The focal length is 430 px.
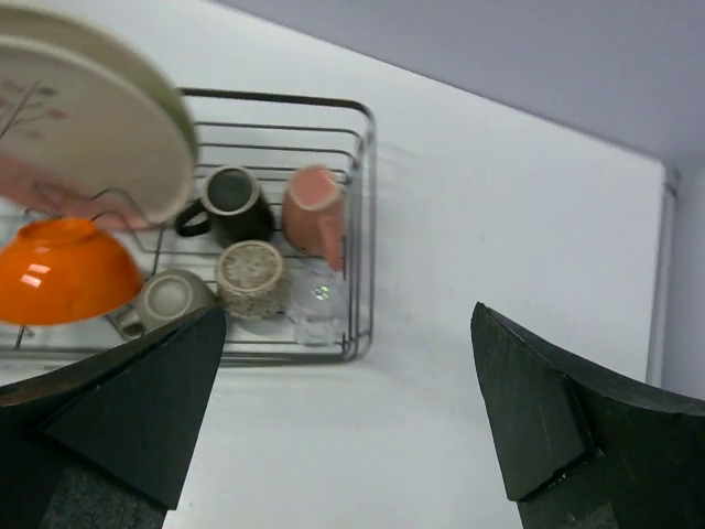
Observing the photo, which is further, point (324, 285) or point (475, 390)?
point (475, 390)

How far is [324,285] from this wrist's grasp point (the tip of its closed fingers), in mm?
225

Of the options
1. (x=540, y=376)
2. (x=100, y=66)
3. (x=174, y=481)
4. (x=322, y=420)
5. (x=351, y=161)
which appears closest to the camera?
(x=540, y=376)

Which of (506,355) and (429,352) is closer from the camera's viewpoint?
(506,355)

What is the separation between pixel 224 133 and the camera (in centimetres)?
51.6

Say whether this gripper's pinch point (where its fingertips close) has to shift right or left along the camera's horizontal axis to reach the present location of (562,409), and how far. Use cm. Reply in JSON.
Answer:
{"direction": "right", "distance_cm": 4.3}

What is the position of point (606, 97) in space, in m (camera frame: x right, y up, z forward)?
(0.291, 0.196, 0.511)

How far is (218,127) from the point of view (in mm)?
518

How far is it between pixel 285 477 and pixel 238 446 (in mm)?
52

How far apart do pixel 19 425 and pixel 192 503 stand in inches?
15.17

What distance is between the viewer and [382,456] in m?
0.414

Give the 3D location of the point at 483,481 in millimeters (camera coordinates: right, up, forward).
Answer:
(117, -212, 417)

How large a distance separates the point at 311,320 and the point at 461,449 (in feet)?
0.660

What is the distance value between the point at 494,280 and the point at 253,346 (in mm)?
272

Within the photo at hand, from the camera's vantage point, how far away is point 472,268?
0.495 m

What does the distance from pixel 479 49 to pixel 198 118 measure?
0.347 meters

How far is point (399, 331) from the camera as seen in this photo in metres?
0.459

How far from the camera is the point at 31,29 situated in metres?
0.310

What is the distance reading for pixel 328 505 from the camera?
39.4 centimetres

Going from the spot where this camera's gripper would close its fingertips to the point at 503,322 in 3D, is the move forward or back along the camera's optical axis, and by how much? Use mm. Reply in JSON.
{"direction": "back", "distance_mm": 25}

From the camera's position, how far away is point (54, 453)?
2.75 inches

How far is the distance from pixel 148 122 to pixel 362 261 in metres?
0.247

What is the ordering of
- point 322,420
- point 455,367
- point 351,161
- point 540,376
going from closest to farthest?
1. point 540,376
2. point 322,420
3. point 455,367
4. point 351,161

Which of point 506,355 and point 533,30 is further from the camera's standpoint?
point 533,30

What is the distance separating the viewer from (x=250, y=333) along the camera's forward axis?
0.438m

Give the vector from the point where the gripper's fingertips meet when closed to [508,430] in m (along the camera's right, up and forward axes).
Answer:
(0.044, -0.025, -0.037)

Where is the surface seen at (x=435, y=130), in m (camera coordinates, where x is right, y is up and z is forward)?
(0.094, 0.168, 0.555)
